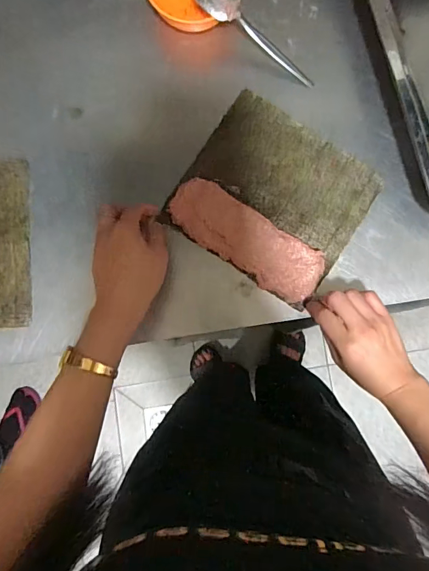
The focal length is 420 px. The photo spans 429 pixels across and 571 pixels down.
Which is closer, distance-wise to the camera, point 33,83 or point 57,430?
point 57,430

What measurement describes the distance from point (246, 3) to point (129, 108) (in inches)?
7.61

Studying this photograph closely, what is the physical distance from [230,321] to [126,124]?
255 millimetres

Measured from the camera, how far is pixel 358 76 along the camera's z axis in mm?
498

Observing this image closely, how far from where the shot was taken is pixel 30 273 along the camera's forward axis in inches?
18.63

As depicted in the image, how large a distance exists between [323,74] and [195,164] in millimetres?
191

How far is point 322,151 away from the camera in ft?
1.606

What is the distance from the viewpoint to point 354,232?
0.485 m

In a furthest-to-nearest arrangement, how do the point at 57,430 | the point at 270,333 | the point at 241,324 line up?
the point at 270,333
the point at 241,324
the point at 57,430

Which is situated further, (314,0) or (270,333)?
(270,333)

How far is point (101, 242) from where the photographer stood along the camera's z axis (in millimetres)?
417

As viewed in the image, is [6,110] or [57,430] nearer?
[57,430]

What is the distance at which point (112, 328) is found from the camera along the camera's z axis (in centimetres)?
37.5

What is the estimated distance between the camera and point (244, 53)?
19.09 inches

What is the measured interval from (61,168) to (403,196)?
39.5 cm

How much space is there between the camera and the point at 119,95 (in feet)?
1.599

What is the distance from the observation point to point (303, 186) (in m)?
0.486

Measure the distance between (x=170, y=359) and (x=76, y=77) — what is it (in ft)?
2.997

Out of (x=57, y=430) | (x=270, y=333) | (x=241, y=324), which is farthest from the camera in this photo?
(x=270, y=333)

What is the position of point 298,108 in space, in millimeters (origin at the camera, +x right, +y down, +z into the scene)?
(100, -211, 493)

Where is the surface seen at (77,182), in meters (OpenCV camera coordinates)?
(-0.151, -0.115, 0.474)

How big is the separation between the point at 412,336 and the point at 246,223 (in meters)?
1.030

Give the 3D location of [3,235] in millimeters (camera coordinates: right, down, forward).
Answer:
(-229, -55, 473)
